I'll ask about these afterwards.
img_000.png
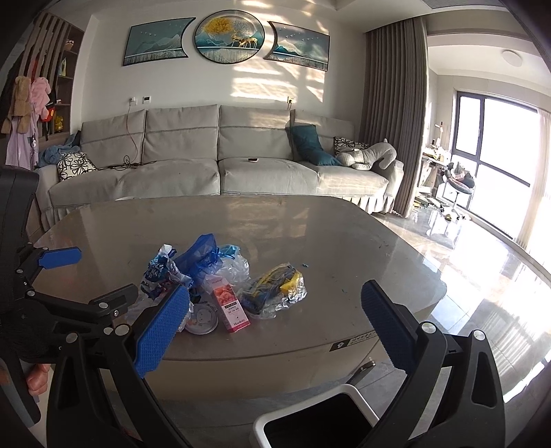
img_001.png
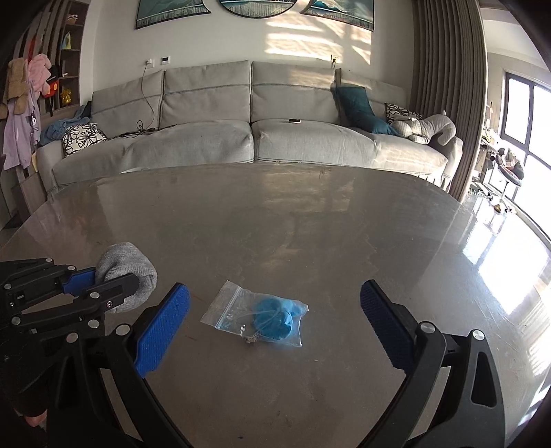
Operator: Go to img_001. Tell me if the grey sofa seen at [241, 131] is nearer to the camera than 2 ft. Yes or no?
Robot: no
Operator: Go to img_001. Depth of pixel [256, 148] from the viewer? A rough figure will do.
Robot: Its depth is about 4 ft.
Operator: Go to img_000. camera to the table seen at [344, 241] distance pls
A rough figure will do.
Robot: 2 ft, roughly.
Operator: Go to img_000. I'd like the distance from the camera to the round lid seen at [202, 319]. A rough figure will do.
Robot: Maybe 1 ft.
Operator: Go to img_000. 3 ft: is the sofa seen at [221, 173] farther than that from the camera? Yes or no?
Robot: yes
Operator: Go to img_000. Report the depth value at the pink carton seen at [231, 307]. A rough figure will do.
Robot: Depth: 1 ft.
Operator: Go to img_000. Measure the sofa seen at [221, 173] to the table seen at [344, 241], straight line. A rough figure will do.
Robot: Somewhere around 4 ft.
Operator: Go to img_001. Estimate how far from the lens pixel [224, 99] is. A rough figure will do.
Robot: Roughly 5 ft.
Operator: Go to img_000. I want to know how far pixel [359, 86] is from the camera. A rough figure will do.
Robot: The camera is 7 ft from pixel [359, 86].
